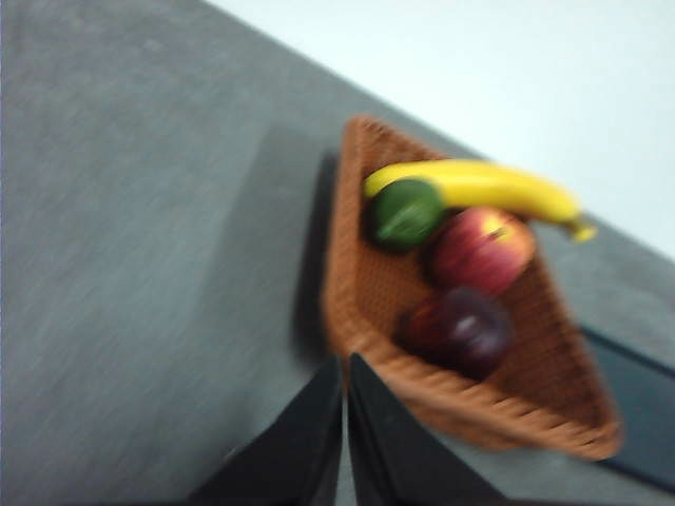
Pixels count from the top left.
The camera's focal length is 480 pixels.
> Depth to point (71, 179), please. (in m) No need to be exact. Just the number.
0.30
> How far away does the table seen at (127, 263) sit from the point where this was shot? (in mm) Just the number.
271
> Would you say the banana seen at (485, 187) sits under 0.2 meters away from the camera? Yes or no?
No.
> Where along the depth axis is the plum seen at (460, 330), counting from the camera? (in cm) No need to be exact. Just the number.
28
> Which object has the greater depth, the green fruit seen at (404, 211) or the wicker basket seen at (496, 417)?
green fruit
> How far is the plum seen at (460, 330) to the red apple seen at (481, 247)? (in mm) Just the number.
89
